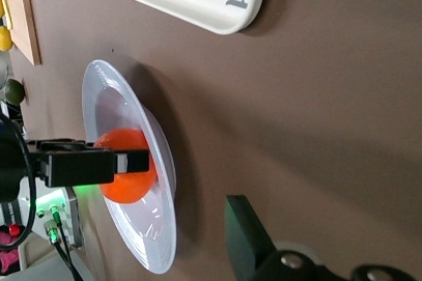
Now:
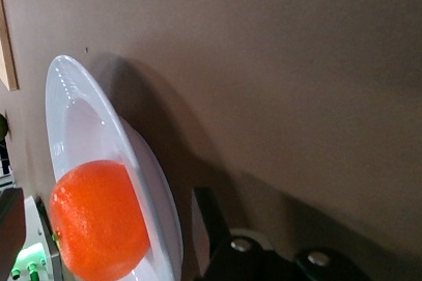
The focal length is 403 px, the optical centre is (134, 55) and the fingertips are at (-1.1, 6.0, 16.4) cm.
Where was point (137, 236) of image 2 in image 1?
[149, 173]
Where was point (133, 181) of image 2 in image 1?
[150, 141]
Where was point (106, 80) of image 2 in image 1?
[127, 74]
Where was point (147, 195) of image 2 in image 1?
[156, 149]
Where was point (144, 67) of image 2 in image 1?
[155, 71]
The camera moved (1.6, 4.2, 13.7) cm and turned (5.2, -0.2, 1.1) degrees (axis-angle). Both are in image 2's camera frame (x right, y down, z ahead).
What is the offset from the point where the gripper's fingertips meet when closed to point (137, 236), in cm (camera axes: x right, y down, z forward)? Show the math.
Same point in image 1: (149, 173)
Lens distortion: small
Without the rotation = (149, 173) rotated by (-5.2, 0.2, -1.1) degrees = (154, 214)
Parallax in y = 214 − 236 = -22 px
Pixels from centre = 214 − 55 = 159 px
Depth = (focal length × move down − pixels from centre × move ahead) ÷ parallax = (403 × 4.2 − 159 × 13.7) ÷ (-22) = (1692.6 − 2178.3) ÷ (-22) = -485.7 ÷ (-22) = 22.1 cm
Right of the camera = (x − centre x) × depth ÷ focal length = (137 − 134) × 22.1 ÷ 403 = 0.2 cm
Down from the camera = (y − centre y) × depth ÷ focal length = (236 − 55) × 22.1 ÷ 403 = 9.9 cm
From the fingertips = (right, down, depth) − fingertips = (0.2, 9.9, 22.1) − (-1.1, 6.0, 16.4) = (1.3, 3.9, 5.7) cm
Would the fingertips close on that exact spot? no
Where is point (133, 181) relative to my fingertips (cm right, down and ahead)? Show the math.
Same point in image 1: (150, 141)
Lens distortion: small, but the point shifts too little to triangulate reliably
Depth by eye ≈ 17.7 cm
Right of the camera = (x − centre x) × depth ÷ focal length = (133 − 134) × 17.7 ÷ 403 = 0.0 cm
Down from the camera = (y − centre y) × depth ÷ focal length = (181 − 55) × 17.7 ÷ 403 = 5.5 cm
From the fingertips = (right, down, depth) − fingertips = (0.0, 5.5, 17.7) − (-1.1, 6.0, 16.4) = (1.1, -0.5, 1.3) cm
Would the fingertips close on that exact spot? maybe
